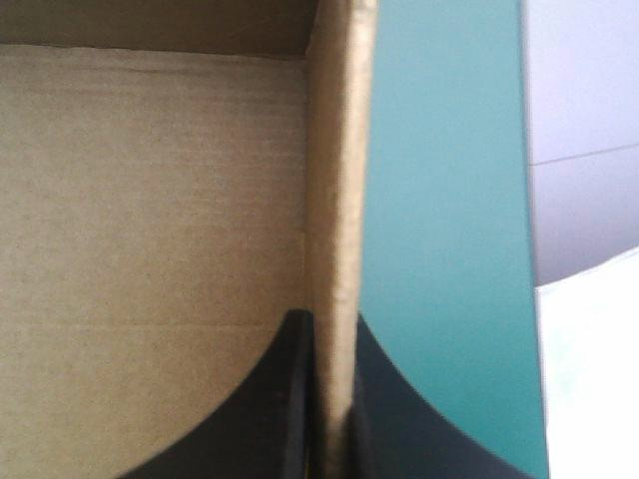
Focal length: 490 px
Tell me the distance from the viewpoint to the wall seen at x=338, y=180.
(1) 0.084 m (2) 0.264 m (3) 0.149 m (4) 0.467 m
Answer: (1) 0.084 m
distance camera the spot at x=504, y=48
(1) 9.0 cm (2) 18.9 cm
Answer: (2) 18.9 cm
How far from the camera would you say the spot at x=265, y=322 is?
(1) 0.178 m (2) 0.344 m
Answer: (1) 0.178 m
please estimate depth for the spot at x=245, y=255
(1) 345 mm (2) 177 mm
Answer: (2) 177 mm
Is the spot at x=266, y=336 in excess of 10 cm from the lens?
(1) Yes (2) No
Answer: (1) Yes
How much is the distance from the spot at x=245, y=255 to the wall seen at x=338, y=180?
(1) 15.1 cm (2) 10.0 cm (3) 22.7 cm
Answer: (2) 10.0 cm
